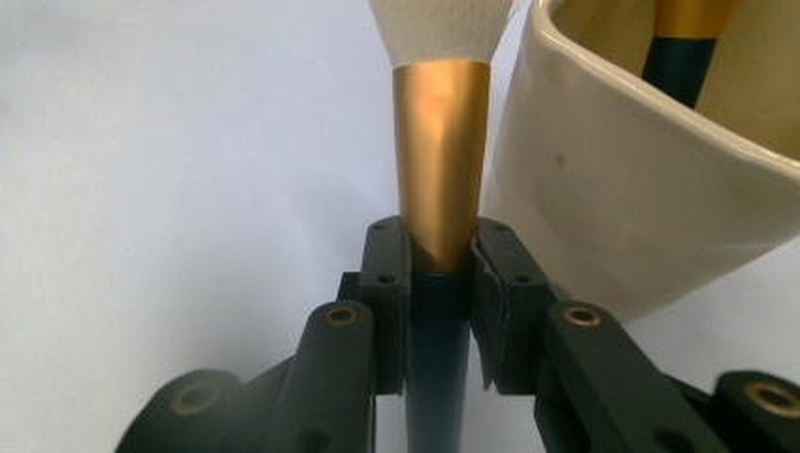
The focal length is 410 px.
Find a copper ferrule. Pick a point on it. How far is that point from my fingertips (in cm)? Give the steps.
Where the fingertips would meet: at (431, 249), depth ≈ 11.2 cm
Copper ferrule: at (440, 87), depth ≈ 7.5 cm
Ahead = object depth - fingertip depth = 7.5 - 11.2 = -3.7 cm
Right of the fingertips ≈ -0.1 cm
Down from the fingertips ≈ -3.2 cm
Straight-line distance = √(ahead² + right² + down²) = √((-3.7)² + (-0.1)² + (-3.2)²) = 4.9 cm
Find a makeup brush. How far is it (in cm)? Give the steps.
Location: (689, 19)
Edge pixels: (655, 30), (711, 53)
Size in pixels = √((711 - 655)² + (53 - 30)²) = 61 px
Actual size ≈ 1.7 cm
Depth = focal length × actual size / size in pixels = 410 × 1.7 / 61 = 11.4 cm
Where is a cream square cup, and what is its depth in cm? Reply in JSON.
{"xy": [642, 187], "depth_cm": 10.1}
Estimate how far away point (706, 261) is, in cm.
10.6
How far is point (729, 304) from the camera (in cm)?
17.2
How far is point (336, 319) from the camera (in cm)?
7.1
